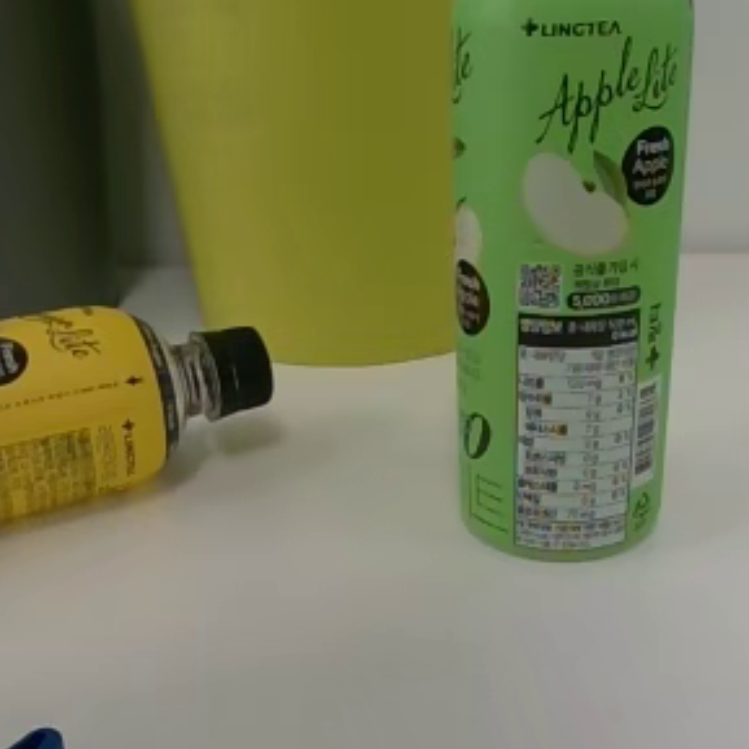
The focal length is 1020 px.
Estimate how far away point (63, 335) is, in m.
0.32
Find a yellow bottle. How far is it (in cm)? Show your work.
Pixel: (22, 428)
Edges: (16, 316), (57, 512)
Span in pixels = sqrt((57 - 16)**2 + (512 - 316)**2) = 200 px
Actual span ~ 6.4 cm
Depth = focal length * actual span / span in pixels = 1020 * 6.4 / 200 = 32.6 cm
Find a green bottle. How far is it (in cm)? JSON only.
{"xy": [571, 180], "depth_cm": 25.3}
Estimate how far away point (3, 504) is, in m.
0.32
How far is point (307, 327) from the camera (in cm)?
44.9
